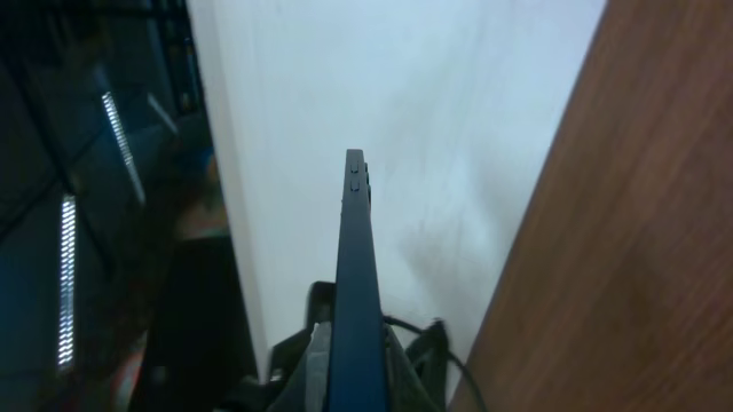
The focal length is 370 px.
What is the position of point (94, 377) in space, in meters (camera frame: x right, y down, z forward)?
(-1.972, 1.266, 2.700)

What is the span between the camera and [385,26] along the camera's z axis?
34.5 cm

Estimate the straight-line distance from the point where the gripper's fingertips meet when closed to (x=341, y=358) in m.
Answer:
0.02

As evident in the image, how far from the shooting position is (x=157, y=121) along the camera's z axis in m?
3.21

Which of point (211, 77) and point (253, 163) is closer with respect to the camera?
point (211, 77)

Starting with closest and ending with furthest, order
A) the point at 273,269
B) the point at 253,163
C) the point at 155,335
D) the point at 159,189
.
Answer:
the point at 253,163
the point at 273,269
the point at 155,335
the point at 159,189

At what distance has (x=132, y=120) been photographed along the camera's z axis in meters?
3.10

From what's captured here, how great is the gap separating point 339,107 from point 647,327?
0.36 meters

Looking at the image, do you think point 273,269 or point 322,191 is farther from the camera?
point 273,269

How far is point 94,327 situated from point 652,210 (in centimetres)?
346.5

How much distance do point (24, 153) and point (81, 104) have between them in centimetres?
53.4

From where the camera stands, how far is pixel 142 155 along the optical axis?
319.9 cm

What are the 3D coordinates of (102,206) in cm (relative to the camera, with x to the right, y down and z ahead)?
(-206.4, 1.4, 291.7)

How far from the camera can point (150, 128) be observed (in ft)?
10.50

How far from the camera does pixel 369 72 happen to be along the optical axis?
367mm

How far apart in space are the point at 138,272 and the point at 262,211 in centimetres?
320.8

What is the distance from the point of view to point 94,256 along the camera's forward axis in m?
2.84

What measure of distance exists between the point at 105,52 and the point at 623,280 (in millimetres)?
3561

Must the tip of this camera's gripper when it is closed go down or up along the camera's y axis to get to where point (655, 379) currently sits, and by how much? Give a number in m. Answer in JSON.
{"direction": "down", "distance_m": 0.125}

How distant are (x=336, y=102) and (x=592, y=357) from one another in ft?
1.29

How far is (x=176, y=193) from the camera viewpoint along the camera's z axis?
3.33 m

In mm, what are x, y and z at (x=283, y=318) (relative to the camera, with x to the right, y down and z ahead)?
(-120, 171, 557)

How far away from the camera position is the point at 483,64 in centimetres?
38.3

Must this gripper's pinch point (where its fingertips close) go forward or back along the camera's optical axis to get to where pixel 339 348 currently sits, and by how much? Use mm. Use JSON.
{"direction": "back", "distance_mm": 20}

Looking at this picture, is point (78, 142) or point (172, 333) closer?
point (172, 333)

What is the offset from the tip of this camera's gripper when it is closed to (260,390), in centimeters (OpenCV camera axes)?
(-8.5, 12.0, 21.3)

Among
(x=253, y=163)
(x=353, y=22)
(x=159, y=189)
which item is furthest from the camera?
(x=159, y=189)
